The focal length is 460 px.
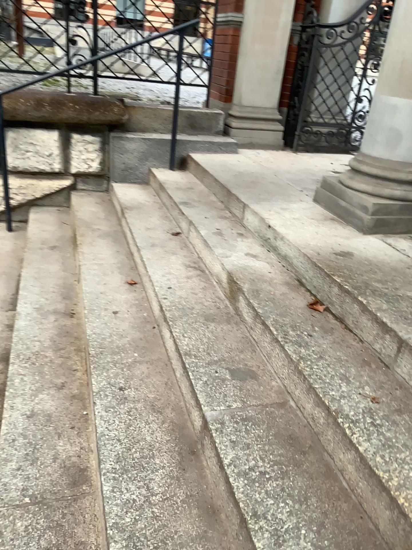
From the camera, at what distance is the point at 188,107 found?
13.8 feet

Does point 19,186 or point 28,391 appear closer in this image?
point 28,391

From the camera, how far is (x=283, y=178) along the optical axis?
11.1ft

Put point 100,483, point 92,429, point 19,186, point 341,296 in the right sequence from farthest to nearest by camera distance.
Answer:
point 19,186, point 341,296, point 92,429, point 100,483

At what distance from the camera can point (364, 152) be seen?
249cm

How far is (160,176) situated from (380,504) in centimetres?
290

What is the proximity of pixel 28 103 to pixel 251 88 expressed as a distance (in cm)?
195

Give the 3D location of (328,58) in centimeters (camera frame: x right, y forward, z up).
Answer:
(115, 425, 196)

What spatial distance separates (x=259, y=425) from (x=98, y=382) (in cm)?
69

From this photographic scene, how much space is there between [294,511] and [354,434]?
267 mm

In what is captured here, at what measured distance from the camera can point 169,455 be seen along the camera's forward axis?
1495 millimetres

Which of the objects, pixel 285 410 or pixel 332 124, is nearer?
pixel 285 410

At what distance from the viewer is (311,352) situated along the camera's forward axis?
1.62 metres

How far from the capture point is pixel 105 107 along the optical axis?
146 inches

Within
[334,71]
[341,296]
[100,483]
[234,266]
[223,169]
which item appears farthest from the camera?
[334,71]

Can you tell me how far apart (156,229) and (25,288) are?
2.87 ft

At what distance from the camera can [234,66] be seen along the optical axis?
4.20 meters

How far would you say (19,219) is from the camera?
153 inches

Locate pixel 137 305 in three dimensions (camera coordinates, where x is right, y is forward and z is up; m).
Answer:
(-0.35, 2.35, -0.19)

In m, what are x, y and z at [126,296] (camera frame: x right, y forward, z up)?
(-0.42, 2.41, -0.15)

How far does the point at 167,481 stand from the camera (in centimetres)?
140

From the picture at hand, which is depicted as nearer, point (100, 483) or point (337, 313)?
point (100, 483)

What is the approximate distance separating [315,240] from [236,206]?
798 millimetres
